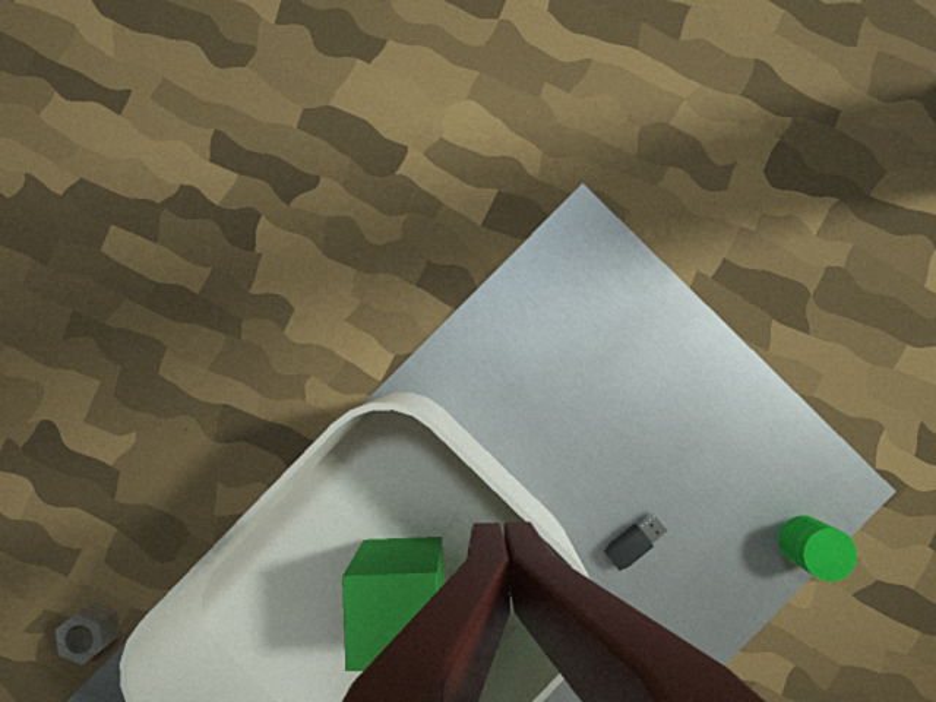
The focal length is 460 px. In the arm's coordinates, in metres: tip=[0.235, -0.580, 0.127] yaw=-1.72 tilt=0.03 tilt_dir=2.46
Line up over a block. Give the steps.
Block: pixel (386, 593)
Spot straight below the gripper: (485, 447)
Offset right in the image: about -0.052 m
Offset up in the image: about -0.060 m
Image right, in the arm's axes = (cos(yaw), sin(yaw)) = (cos(-1.72), sin(-1.72)) = (-0.149, -0.989)
Image up, in the arm's axes = (-sin(yaw), cos(yaw)) = (0.989, -0.149)
Move = offset right * image right + offset up * image up = -0.052 * (-0.149, -0.989) + (-0.060) * (0.989, -0.149) = (-0.052, 0.060) m
New position = tip + move = (0.235, -0.580) + (-0.052, 0.060) = (0.183, -0.520) m
Length of the move = sqrt((-0.052)^2 + 0.060^2) = 0.079 m
Lined up to begin with (within 0.02 m)? 0.079 >= 0.02, so no
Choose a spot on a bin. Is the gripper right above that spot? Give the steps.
Bin: pixel (303, 555)
Spot straight below the gripper: (485, 447)
Offset right in the image: about -0.110 m
Offset up in the image: about -0.061 m
Image right, in the arm's axes = (cos(yaw), sin(yaw)) = (cos(-1.72), sin(-1.72)) = (-0.149, -0.989)
Image up, in the arm's axes = (-sin(yaw), cos(yaw)) = (0.989, -0.149)
Move = offset right * image right + offset up * image up = -0.110 * (-0.149, -0.989) + (-0.061) * (0.989, -0.149) = (-0.044, 0.118) m
New position = tip + move = (0.235, -0.580) + (-0.044, 0.118) = (0.191, -0.462) m
Length of the move = sqrt((-0.044)^2 + 0.118^2) = 0.126 m
Lined up (within 0.02 m)? 0.126 >= 0.02, so no
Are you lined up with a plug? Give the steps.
Plug: pixel (635, 541)
Spot straight below the gripper: (485, 447)
Offset right in the image: about 0.086 m
Offset up in the image: about -0.056 m
Image right, in the arm's axes = (cos(yaw), sin(yaw)) = (cos(-1.72), sin(-1.72)) = (-0.149, -0.989)
Image up, in the arm's axes = (-sin(yaw), cos(yaw)) = (0.989, -0.149)
Move = offset right * image right + offset up * image up = 0.086 * (-0.149, -0.989) + (-0.056) * (0.989, -0.149) = (-0.068, -0.077) m
New position = tip + move = (0.235, -0.580) + (-0.068, -0.077) = (0.167, -0.657) m
Length of the move = sqrt((-0.068)^2 + (-0.077)^2) = 0.103 m
Lined up (within 0.02 m)? 0.103 >= 0.02, so no
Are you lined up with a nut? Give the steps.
Nut: pixel (78, 636)
Spot straight below the gripper: (485, 447)
Offset right in the image: about -0.245 m
Offset up in the image: about -0.106 m
Image right, in the arm's axes = (cos(yaw), sin(yaw)) = (cos(-1.72), sin(-1.72)) = (-0.149, -0.989)
Image up, in the arm's axes = (-sin(yaw), cos(yaw)) = (0.989, -0.149)
Move = offset right * image right + offset up * image up = -0.245 * (-0.149, -0.989) + (-0.106) * (0.989, -0.149) = (-0.068, 0.258) m
New position = tip + move = (0.235, -0.580) + (-0.068, 0.258) = (0.167, -0.322) m
Length of the move = sqrt((-0.068)^2 + 0.258^2) = 0.267 m
Lined up (within 0.02 m)? 0.267 >= 0.02, so no
